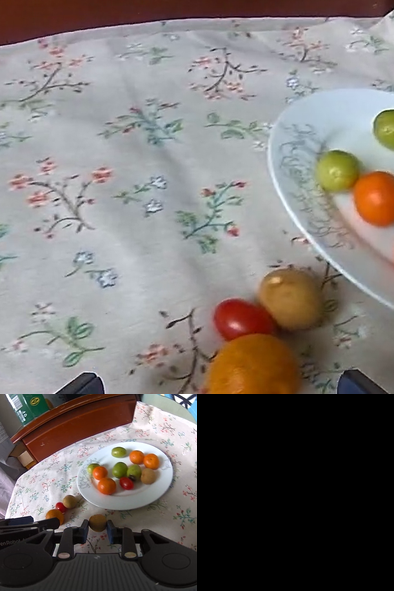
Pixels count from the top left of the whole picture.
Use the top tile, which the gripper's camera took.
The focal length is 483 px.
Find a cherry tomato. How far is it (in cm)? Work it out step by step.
Location: (244, 318)
Endpoints: (213, 322), (269, 313)
Size in the image = √((269 - 213)² + (322 - 313)²) = 57 px
True size ≈ 2.3 cm
Distance = focal length · true size / size in the image = 483 · 2.3 / 57 = 19.5 cm
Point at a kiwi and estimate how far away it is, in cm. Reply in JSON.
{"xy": [291, 299], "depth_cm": 19.6}
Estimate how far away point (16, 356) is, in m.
0.18
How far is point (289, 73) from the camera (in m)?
0.33
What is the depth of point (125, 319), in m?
0.20
